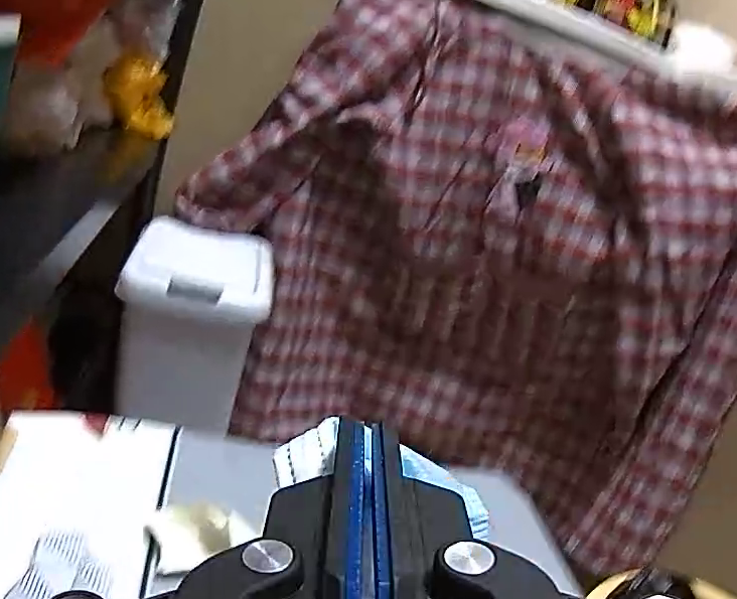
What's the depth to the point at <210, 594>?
about 7 centimeters

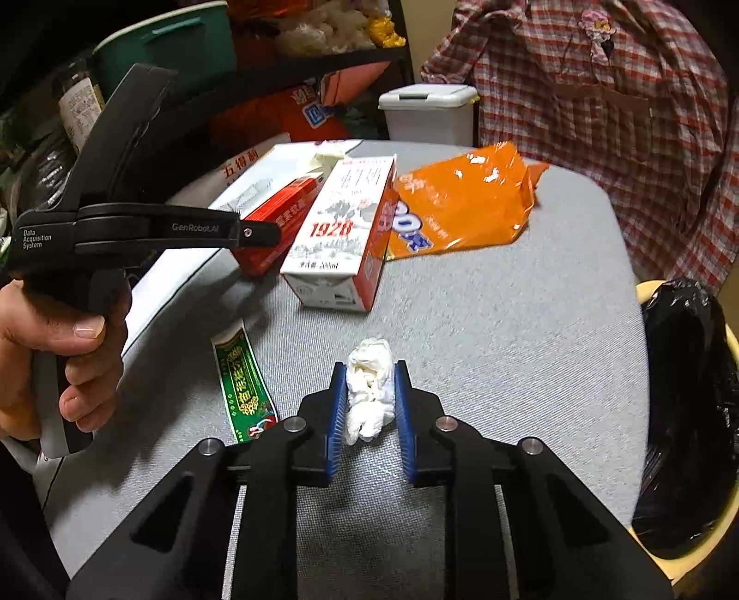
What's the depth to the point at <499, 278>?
about 17 centimeters

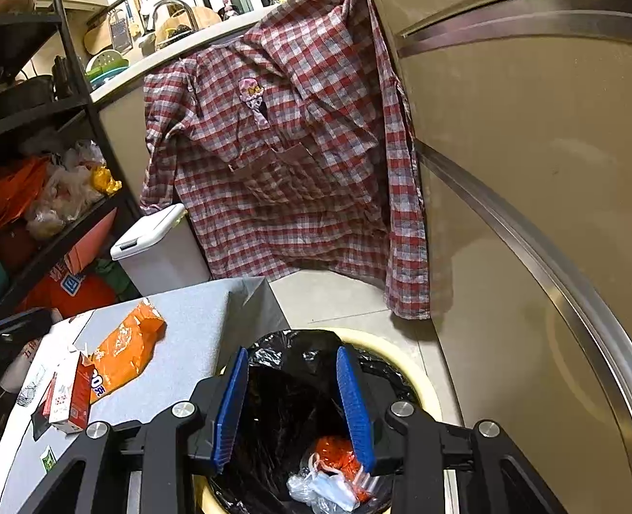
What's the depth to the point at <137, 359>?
about 34 centimeters

